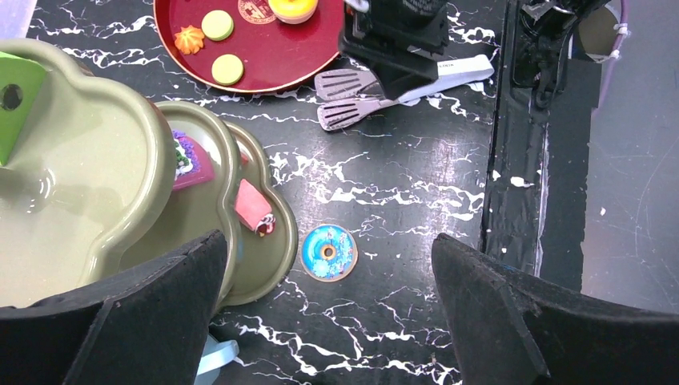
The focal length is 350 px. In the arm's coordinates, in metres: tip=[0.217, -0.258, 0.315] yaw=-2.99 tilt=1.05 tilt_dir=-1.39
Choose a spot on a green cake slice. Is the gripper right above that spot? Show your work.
Green cake slice: pixel (22, 72)
Spot straight below the gripper: (340, 249)
Error right in the image ≈ -0.198 m
Error up in the image ≈ 0.105 m
Image right, in the arm's axes = (cos(yaw), sin(yaw)) = (cos(-2.99), sin(-2.99)) = (-0.989, -0.151)
Image up, in the arm's axes = (-sin(yaw), cos(yaw)) = (0.151, -0.989)
Move = error right · image right + error up · image up = -0.198 · (-0.989, -0.151) + 0.105 · (0.151, -0.989) = (0.212, -0.074) m
New position = tip + move = (0.217, -0.258) + (0.212, -0.074) = (0.429, -0.332) m
Distance to move = √(0.212² + (-0.074)²) = 0.225 m
Lined up (within 0.02 m)? 0.225 ≥ 0.02, so no
